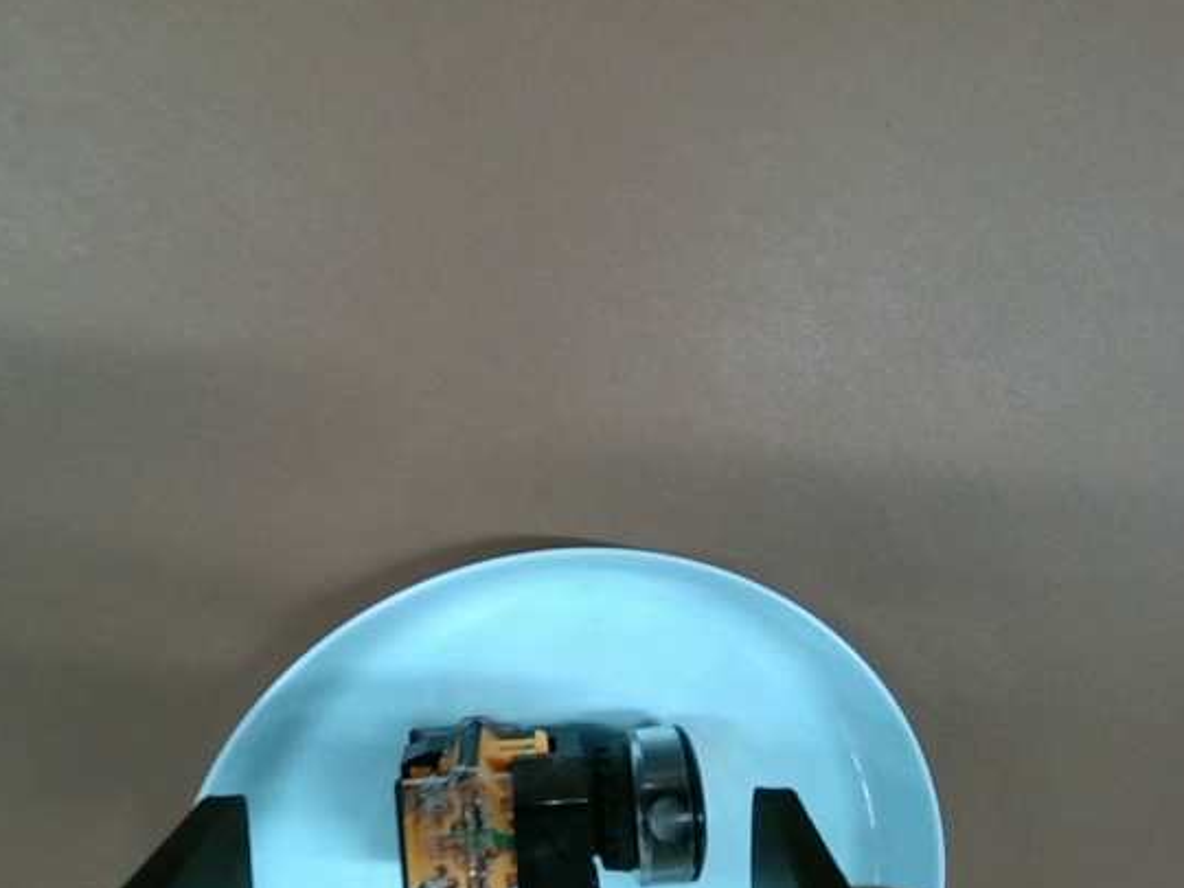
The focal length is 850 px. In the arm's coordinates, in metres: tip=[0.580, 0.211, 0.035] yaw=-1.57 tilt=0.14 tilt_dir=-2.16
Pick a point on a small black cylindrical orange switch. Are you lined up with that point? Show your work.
Small black cylindrical orange switch: at (538, 818)
Spot straight below the gripper: (500, 752)
Offset right in the picture ≈ 0.007 m
Offset up in the picture ≈ -0.011 m
Picture right, in the arm's axes = (cos(yaw), sin(yaw)) = (cos(-1.57), sin(-1.57)) = (0.001, -1.000)
Picture up, in the arm's axes = (-sin(yaw), cos(yaw)) = (1.000, 0.001)
Move = offset right · picture right + offset up · picture up = 0.007 · (0.001, -1.000) + (-0.011) · (1.000, 0.001) = (-0.011, -0.007) m
Target = tip + move = (0.580, 0.211) + (-0.011, -0.007) = (0.569, 0.204) m
Distance to move = √((-0.011)² + (-0.007)²) = 0.013 m
Lined up (within 0.02 m)? 0.013 < 0.02, so yes
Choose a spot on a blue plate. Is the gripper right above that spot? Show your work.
Blue plate: at (816, 676)
Spot straight below the gripper: (500, 752)
Offset right in the picture ≈ 0.077 m
Offset up in the picture ≈ 0.008 m
Picture right, in the arm's axes = (cos(yaw), sin(yaw)) = (cos(-1.57), sin(-1.57)) = (0.001, -1.000)
Picture up, in the arm's axes = (-sin(yaw), cos(yaw)) = (1.000, 0.001)
Move = offset right · picture right + offset up · picture up = 0.077 · (0.001, -1.000) + 0.008 · (1.000, 0.001) = (0.008, -0.077) m
Target = tip + move = (0.580, 0.211) + (0.008, -0.077) = (0.588, 0.134) m
Distance to move = √(0.008² + (-0.077)²) = 0.077 m
Lined up (within 0.02 m)? 0.077 ≥ 0.02, so no
